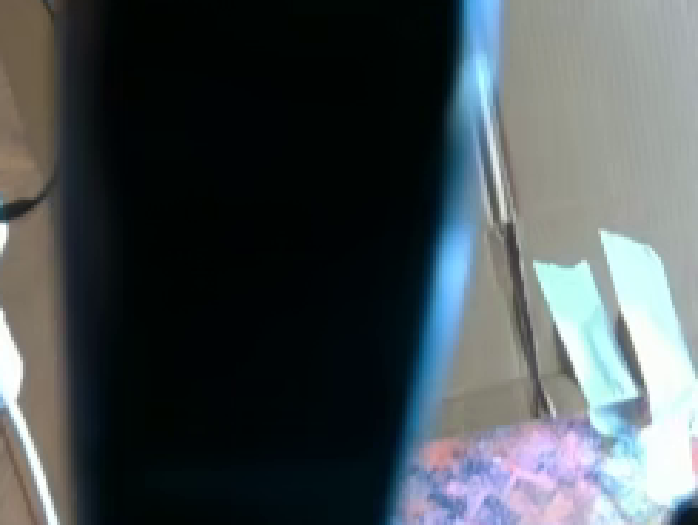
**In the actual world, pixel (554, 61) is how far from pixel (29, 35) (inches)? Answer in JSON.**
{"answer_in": 20.6}

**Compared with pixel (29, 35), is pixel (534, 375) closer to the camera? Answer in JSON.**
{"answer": false}

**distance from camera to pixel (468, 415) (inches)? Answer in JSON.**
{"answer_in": 42.9}

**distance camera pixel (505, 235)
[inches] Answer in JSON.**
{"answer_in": 40.9}

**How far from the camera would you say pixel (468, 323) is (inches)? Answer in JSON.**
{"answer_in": 41.8}

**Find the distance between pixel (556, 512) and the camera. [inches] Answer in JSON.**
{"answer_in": 45.0}

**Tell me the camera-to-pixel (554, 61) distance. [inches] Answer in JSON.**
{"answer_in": 39.4}

